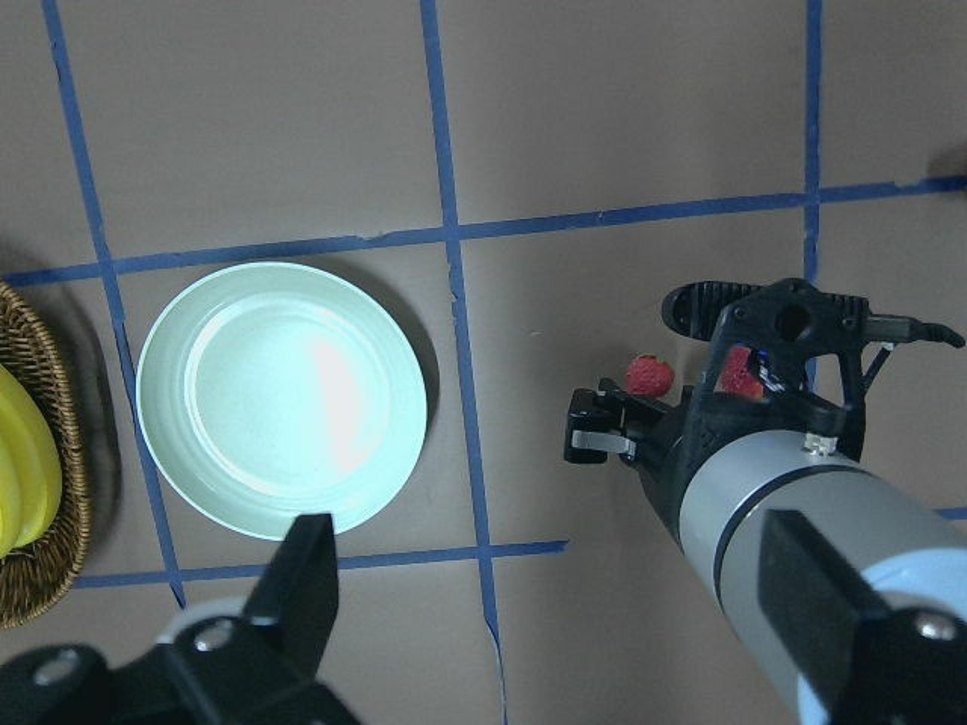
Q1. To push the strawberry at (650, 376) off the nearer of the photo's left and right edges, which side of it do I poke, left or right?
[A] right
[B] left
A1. B

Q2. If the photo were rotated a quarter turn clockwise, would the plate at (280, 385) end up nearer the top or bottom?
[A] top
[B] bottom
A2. A

